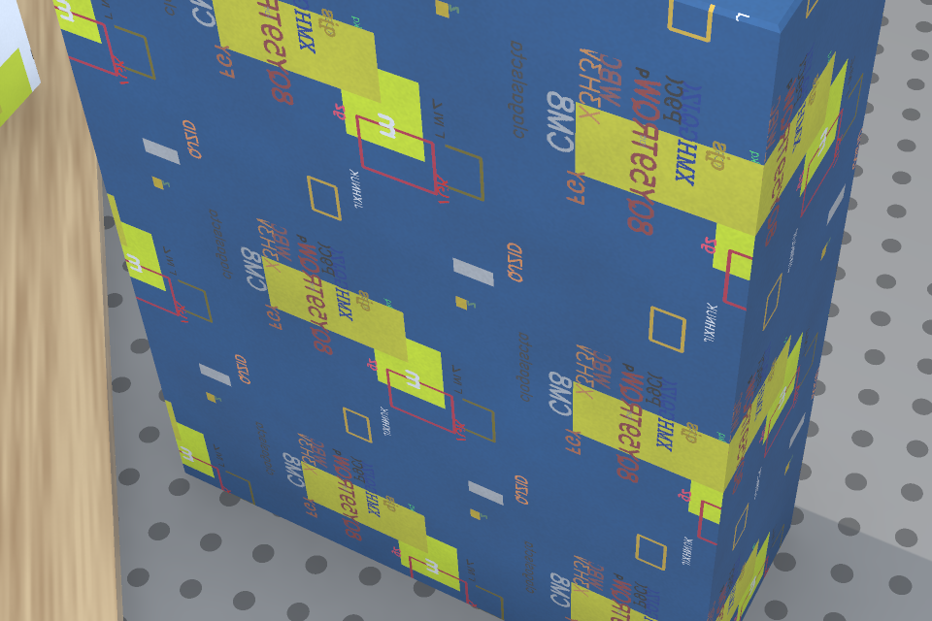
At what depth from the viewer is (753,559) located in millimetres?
412

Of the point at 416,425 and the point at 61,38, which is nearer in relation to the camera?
the point at 416,425

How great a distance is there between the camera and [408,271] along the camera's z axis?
1.143 feet

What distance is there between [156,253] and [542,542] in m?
0.110

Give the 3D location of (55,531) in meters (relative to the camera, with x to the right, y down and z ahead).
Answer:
(-0.106, 0.057, 0.448)

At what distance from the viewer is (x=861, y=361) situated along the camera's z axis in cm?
48.4

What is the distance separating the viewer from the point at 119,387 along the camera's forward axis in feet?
1.604

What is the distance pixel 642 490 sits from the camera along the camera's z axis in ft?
1.184

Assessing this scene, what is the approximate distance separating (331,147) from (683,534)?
0.111 m

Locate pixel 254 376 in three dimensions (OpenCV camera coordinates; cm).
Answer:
(-5.0, 1.6, 41.1)

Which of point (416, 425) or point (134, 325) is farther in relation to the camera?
point (134, 325)

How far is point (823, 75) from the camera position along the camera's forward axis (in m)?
0.293

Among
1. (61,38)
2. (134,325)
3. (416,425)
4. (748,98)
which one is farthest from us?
(61,38)

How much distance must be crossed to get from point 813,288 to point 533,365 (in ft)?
0.197

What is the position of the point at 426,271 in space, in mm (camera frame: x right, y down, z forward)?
(-8, -8, 345)

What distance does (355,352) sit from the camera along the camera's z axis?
380 millimetres

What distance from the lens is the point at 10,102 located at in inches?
21.63

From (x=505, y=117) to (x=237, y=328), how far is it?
0.121 metres

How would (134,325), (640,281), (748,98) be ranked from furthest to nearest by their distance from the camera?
(134,325) → (640,281) → (748,98)

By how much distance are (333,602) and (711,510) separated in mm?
125

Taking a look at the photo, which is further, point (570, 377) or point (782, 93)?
point (570, 377)

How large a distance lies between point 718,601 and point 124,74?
0.570ft

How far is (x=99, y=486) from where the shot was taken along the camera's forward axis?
0.456 meters
